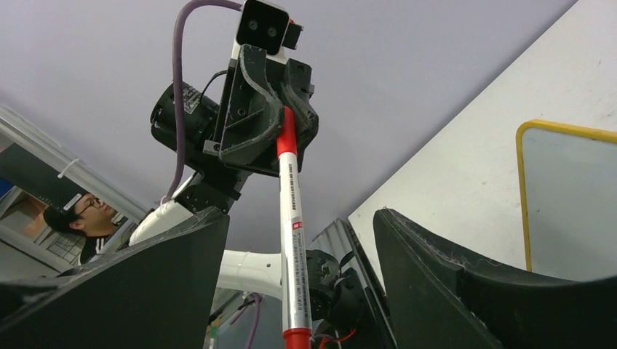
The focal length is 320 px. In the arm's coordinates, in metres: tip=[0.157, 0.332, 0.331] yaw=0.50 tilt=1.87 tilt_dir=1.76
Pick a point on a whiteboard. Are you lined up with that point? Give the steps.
Whiteboard: pixel (566, 153)
Spot straight below the gripper: (299, 212)
Gap right in the picture ≈ 0.135 m
Gap up in the picture ≈ 0.084 m
Picture right, in the arm's axes = (cos(yaw), sin(yaw)) = (cos(0.50), sin(0.50)) = (0.878, 0.479)
Picture up, in the arm's axes = (-sin(yaw), cos(yaw)) = (-0.479, 0.878)
Move = gap right · picture right + gap up · picture up = 0.135 · (0.878, 0.479) + 0.084 · (-0.479, 0.878) = (0.078, 0.138) m
Goal = tip + move = (0.157, 0.332) + (0.078, 0.138) = (0.235, 0.470) m
Distance to move = √(0.078² + 0.138²) = 0.159 m
Lined up (within 0.02 m)? 0.159 ≥ 0.02, so no
